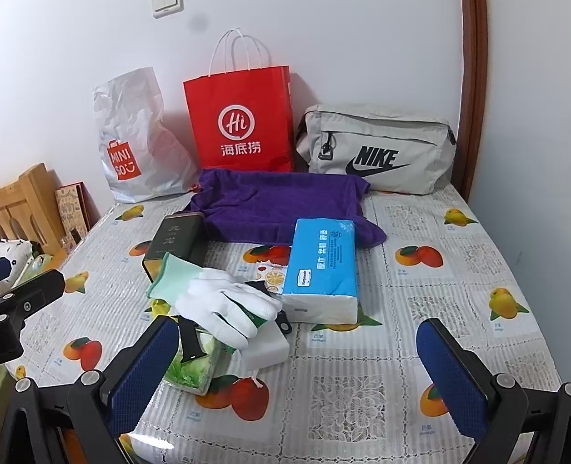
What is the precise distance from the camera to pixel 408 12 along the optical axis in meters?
0.500

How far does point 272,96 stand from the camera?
56.0 centimetres

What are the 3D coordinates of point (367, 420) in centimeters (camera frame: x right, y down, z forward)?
(8.0, 18.9, 22.6)

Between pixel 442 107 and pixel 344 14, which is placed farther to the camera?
pixel 442 107

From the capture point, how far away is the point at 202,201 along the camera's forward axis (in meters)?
0.574

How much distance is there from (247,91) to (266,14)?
23.8 centimetres

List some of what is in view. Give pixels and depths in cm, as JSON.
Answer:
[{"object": "green tissue pack", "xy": [191, 365], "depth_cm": 27.4}, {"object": "blue tissue pack", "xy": [323, 267], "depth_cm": 33.9}, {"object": "white sponge", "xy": [265, 347], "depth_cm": 28.0}, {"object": "mint-green cuff", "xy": [172, 278], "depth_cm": 35.7}, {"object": "purple towel", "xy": [282, 202], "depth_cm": 58.5}]

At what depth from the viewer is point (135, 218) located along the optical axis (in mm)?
602

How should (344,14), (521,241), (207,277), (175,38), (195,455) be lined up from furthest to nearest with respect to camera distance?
(175,38) > (344,14) > (521,241) > (207,277) > (195,455)

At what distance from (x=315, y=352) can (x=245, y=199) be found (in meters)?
0.386

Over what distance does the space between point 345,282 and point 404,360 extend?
0.118 metres

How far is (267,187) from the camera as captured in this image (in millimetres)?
636

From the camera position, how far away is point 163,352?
0.093 meters

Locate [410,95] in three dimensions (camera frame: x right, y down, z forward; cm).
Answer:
(33.1, -36.9, 63.4)

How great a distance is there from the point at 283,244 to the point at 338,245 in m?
0.129

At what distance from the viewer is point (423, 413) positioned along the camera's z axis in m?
0.220

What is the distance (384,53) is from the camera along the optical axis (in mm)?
579

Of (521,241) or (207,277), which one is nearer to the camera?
(207,277)
